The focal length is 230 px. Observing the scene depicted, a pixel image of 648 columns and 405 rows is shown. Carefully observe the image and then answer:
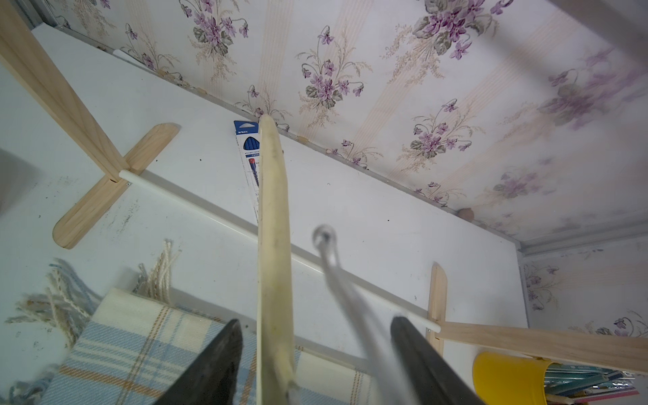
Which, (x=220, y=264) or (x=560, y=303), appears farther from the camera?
(x=560, y=303)

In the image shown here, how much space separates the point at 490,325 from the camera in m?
0.331

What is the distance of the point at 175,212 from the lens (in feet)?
1.195

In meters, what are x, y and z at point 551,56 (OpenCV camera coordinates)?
(0.308, -0.179, 0.301)

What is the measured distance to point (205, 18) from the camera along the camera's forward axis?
1.225 ft

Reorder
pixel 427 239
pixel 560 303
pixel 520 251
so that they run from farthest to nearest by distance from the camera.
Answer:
pixel 520 251
pixel 560 303
pixel 427 239

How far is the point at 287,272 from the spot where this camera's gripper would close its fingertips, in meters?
0.026

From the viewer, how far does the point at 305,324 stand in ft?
1.193

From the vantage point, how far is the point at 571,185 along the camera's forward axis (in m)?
0.454

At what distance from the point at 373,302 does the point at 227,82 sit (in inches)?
19.26

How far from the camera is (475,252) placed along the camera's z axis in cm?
53.5

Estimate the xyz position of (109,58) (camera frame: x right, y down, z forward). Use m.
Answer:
(-0.394, -0.248, 0.426)

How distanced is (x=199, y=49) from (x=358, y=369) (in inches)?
23.09

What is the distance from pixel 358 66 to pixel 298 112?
0.500 feet

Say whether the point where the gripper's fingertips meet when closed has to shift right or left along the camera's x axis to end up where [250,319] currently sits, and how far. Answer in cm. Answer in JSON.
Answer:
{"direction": "left", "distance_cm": 10.4}

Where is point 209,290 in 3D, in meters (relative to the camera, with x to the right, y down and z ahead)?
(-0.165, 0.127, 0.340)

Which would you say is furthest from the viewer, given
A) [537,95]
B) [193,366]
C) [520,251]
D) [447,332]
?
[520,251]

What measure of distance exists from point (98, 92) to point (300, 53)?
358 mm

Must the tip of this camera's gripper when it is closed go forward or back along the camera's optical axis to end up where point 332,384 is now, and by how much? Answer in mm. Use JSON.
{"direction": "forward", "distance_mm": 233}

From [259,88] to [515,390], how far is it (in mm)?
653

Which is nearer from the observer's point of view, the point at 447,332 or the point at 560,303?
the point at 447,332

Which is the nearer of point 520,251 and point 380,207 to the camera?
point 380,207

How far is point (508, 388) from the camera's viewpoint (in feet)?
1.194

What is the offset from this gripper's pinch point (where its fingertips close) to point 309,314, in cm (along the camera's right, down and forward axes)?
(-1.6, 12.4, 27.6)

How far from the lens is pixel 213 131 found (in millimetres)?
438

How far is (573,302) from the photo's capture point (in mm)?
520

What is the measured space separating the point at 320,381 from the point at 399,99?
17.37 inches
